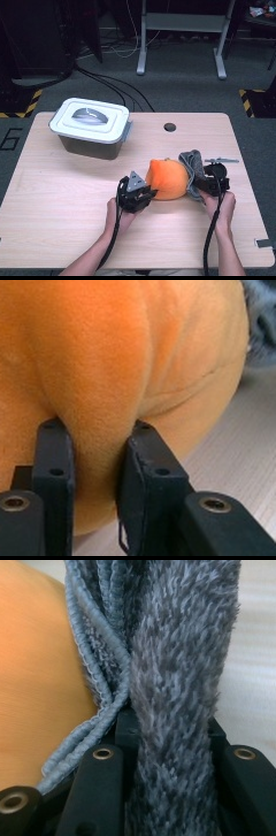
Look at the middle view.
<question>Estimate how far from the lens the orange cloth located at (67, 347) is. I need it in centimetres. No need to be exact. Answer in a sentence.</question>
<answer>Seen from the camera, the orange cloth located at (67, 347) lies at a depth of 8 cm.</answer>
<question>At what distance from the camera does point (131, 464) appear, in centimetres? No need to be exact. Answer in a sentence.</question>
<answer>Point (131, 464) appears at a camera distance of 9 cm.</answer>
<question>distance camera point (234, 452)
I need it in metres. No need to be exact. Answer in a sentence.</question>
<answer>The distance between the lens and point (234, 452) is 0.20 m.</answer>
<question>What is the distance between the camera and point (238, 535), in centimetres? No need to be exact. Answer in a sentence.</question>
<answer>Seen from the camera, point (238, 535) lies at a depth of 7 cm.</answer>
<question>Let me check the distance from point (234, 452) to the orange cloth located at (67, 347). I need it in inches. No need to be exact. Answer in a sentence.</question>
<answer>Between point (234, 452) and the orange cloth located at (67, 347), the distance is 5 in.</answer>
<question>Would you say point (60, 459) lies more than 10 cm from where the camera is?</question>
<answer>No</answer>
